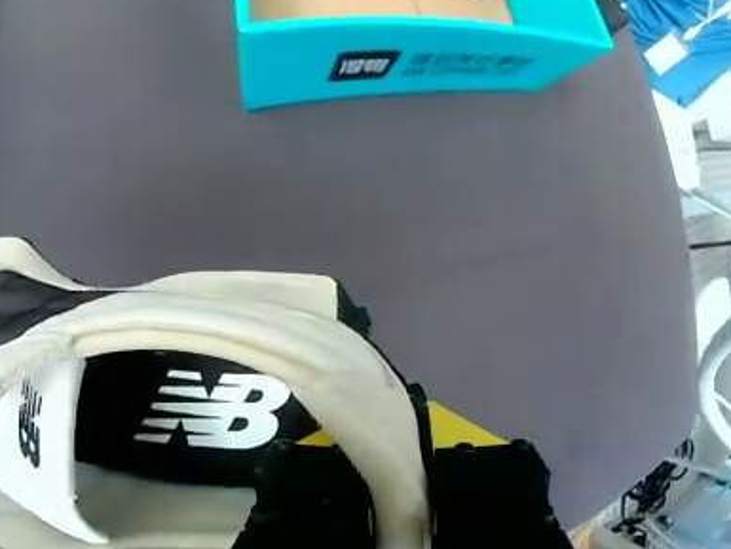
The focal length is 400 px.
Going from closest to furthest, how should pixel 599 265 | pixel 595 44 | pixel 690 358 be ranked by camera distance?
pixel 595 44 → pixel 599 265 → pixel 690 358

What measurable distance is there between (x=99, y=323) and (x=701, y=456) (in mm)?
3051

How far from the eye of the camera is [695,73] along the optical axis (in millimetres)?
657

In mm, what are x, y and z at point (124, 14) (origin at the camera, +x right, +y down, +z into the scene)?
(-280, -282, 316)

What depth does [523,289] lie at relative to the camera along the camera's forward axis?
1.430 ft

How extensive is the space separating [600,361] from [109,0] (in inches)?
30.61

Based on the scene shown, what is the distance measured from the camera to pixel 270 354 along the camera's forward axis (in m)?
0.08

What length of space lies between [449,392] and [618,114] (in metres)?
0.48

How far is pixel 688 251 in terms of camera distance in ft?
1.77

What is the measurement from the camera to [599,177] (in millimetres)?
475

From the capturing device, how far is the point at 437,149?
1.345 feet

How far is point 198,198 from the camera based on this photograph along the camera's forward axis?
34.7 centimetres

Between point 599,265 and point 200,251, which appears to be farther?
point 599,265

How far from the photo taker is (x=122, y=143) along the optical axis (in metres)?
0.33

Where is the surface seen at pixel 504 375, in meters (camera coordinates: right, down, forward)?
(0.156, 0.117, 0.428)

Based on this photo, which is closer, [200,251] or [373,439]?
[373,439]

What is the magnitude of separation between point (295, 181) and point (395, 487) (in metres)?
0.33

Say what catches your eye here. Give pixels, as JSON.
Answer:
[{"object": "shoe", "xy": [150, 314]}, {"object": "black insole", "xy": [207, 407]}]
